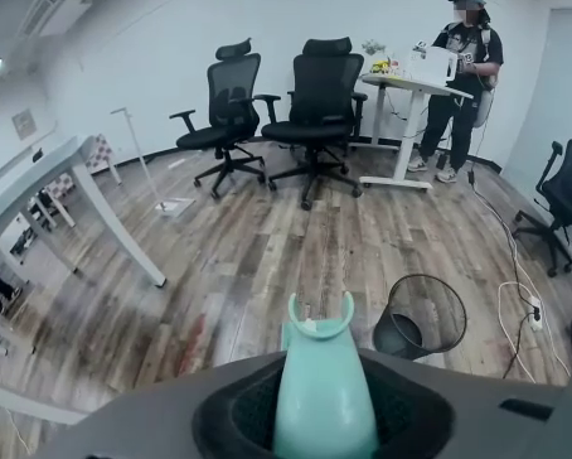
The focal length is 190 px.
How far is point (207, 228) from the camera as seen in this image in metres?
1.207

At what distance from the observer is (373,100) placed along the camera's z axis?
6.053 ft

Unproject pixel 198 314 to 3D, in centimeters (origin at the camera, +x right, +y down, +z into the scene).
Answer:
(-39.6, 36.0, 76.5)

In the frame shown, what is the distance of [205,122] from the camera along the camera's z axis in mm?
2499

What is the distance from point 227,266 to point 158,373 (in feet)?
1.885

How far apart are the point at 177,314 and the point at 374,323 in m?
0.862

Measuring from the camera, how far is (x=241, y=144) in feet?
8.308

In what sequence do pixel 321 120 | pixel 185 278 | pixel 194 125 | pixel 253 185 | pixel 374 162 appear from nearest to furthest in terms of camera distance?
pixel 185 278, pixel 321 120, pixel 253 185, pixel 374 162, pixel 194 125

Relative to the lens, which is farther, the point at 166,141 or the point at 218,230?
the point at 166,141

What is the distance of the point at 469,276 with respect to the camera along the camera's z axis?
67.2cm

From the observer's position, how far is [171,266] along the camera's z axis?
1.007 metres

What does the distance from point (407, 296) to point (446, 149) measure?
2.406 m

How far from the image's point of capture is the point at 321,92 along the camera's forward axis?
4.077 ft

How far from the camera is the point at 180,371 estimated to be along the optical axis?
23.07 inches

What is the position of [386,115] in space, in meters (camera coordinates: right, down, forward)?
(1.126, -1.408, 1.940)

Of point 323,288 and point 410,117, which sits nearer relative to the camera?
point 323,288

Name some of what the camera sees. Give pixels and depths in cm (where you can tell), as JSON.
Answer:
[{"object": "trash can", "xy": [426, 318], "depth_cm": 58.0}, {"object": "standing desk", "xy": [426, 88]}]

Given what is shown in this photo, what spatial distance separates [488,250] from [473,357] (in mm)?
739
